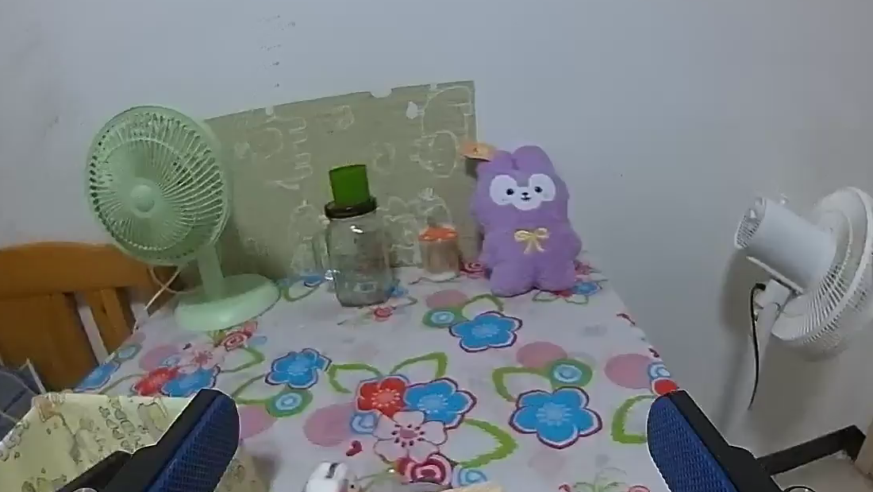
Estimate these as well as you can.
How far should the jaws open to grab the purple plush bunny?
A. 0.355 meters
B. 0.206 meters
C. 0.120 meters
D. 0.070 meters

C. 0.120 meters

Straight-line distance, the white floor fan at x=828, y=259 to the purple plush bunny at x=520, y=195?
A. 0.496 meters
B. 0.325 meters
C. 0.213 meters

A. 0.496 meters

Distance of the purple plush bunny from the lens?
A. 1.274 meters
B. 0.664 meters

B. 0.664 meters

